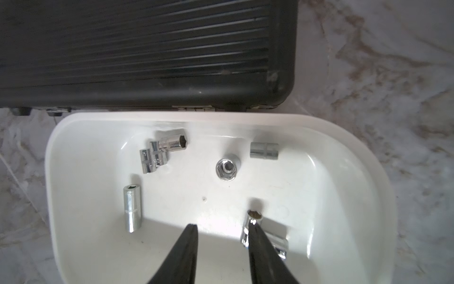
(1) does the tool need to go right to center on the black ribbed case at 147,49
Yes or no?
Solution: no
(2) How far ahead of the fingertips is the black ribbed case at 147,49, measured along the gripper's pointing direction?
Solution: Still 5.8 centimeters.
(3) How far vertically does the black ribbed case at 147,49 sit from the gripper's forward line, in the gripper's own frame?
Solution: Target offset 9.2 centimeters up.
